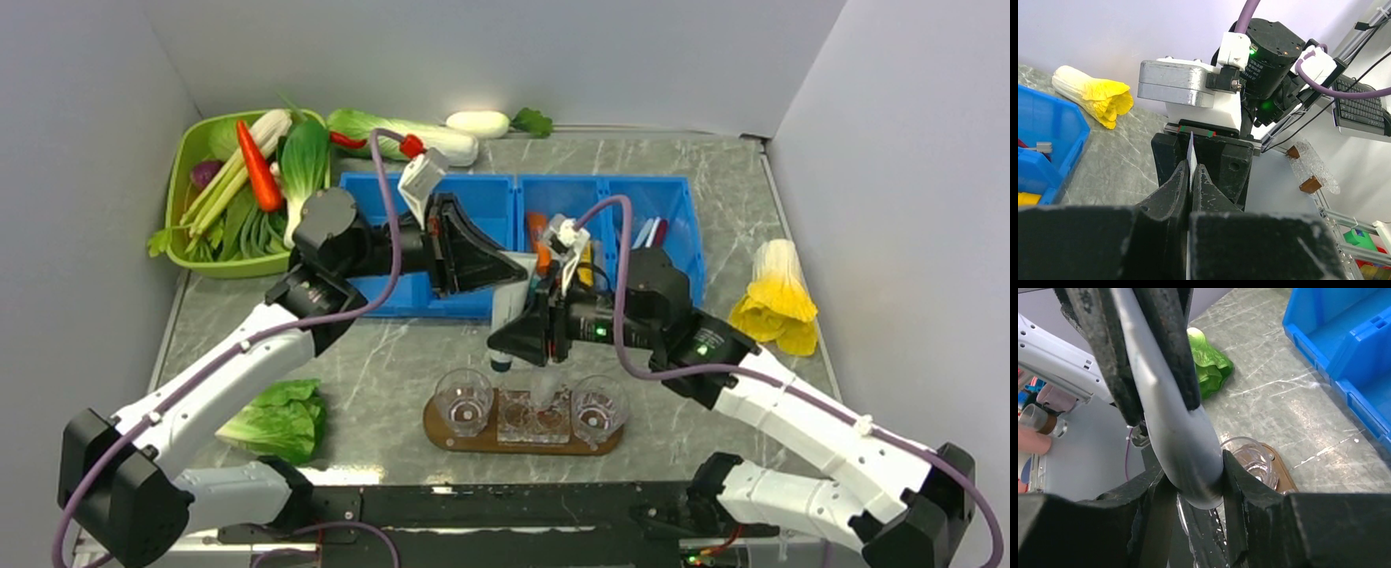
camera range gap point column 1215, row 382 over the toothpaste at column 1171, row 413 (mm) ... 418
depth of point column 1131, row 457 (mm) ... 556
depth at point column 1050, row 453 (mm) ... 745
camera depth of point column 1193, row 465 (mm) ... 90
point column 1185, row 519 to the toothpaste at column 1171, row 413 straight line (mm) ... 400
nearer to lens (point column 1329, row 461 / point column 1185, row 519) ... point column 1329, row 461
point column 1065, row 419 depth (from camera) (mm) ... 779
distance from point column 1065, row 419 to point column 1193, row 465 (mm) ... 844
